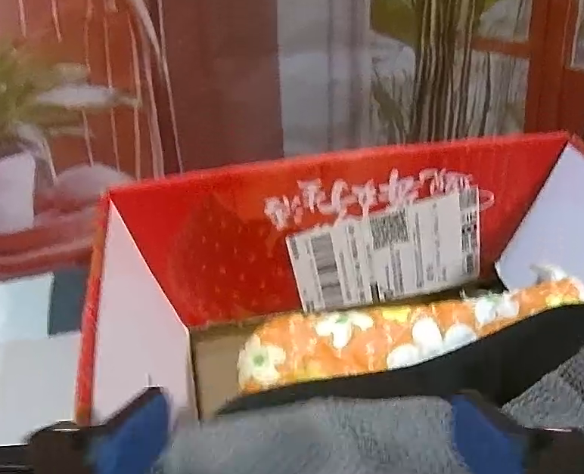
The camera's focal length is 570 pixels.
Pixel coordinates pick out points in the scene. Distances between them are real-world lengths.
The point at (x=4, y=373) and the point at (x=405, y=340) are 28.9 cm apart.
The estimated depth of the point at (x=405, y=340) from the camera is 29.8 cm.
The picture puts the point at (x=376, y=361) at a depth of 28.8 cm.
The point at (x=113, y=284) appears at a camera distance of 27.3 cm.
